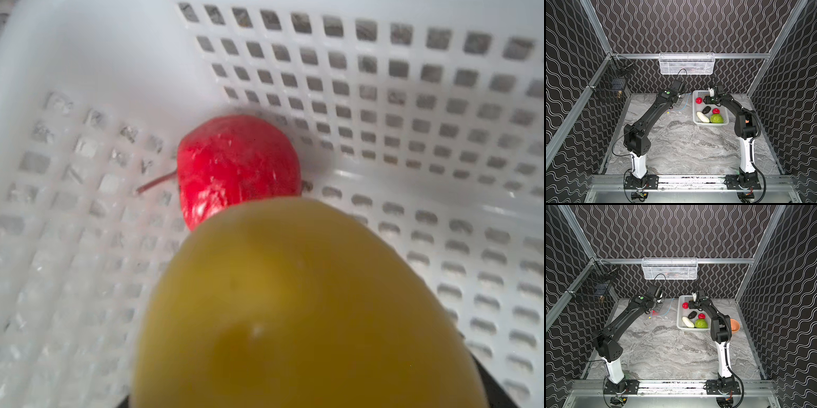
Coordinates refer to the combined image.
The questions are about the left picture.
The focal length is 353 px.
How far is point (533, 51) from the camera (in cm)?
9.3
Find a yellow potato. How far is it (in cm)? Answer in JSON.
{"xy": [306, 348], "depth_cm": 6.0}
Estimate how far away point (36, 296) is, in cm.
13.0
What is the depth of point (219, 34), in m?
0.127
